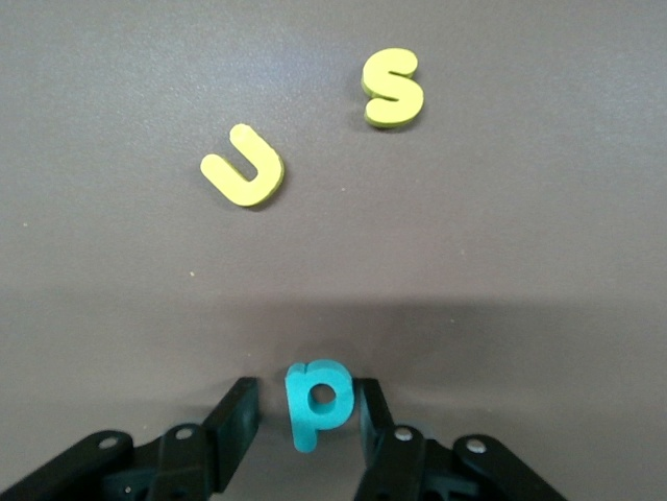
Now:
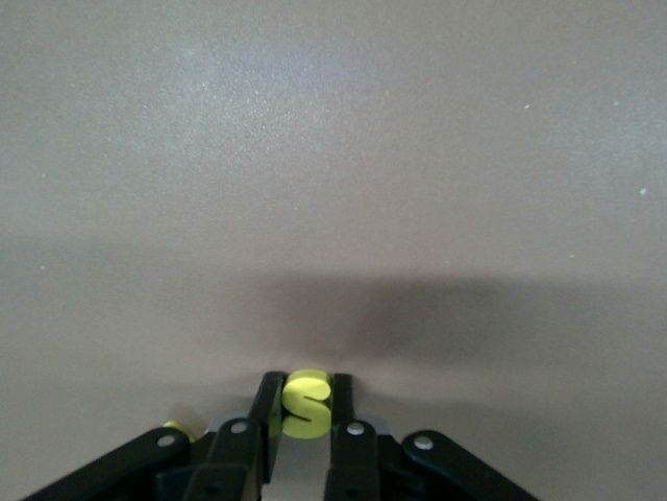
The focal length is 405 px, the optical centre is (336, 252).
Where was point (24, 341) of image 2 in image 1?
[79, 44]
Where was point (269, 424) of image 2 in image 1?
on the gripper
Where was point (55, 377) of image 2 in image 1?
[115, 85]
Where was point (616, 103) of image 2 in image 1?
out of view
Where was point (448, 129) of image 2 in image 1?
out of view
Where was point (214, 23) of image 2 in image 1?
out of view
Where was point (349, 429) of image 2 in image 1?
on the gripper
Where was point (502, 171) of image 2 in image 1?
out of view
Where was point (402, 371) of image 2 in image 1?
[498, 54]
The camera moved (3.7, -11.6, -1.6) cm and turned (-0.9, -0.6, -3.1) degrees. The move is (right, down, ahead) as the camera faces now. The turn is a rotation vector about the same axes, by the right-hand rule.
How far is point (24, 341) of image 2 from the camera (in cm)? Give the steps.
Match in image 1: (79, 44)
Lens distortion: small
With the camera's turn undone = (79, 44) rotated by (0.9, 0.6, 3.1) degrees = (95, 24)
Parallax in y = 24 - 341 = -317 px
Pixels from centre = 24 - 252 = -228 px
Depth = (focal length × move down - pixels from centre × move ahead) / parallax = (405 × (-11.6) - (-228) × (-1.6)) / (-317) = (-4698 - 364.8) / (-317) = -5062.8 / (-317) = 16.0 cm
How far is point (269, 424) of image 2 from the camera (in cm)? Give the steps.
Match in image 1: it moves with the camera, so can't triangulate
Estimated depth ≈ 13.0 cm
